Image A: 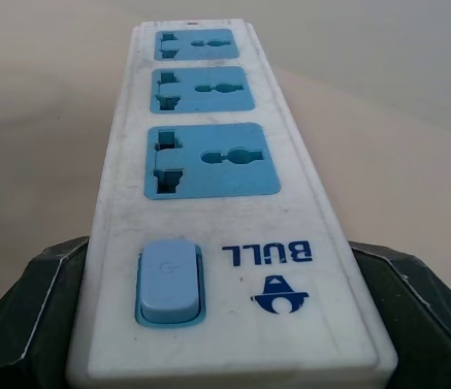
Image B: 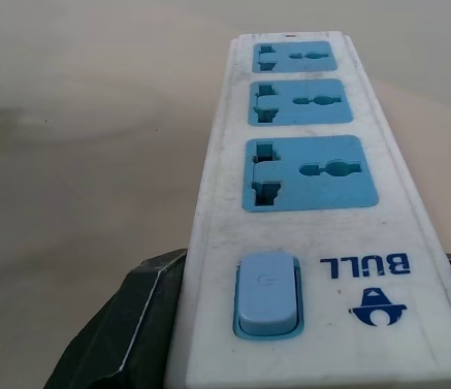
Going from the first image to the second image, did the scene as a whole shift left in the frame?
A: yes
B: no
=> B
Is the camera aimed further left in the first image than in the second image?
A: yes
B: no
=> B
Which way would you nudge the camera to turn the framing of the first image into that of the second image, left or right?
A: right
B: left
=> B
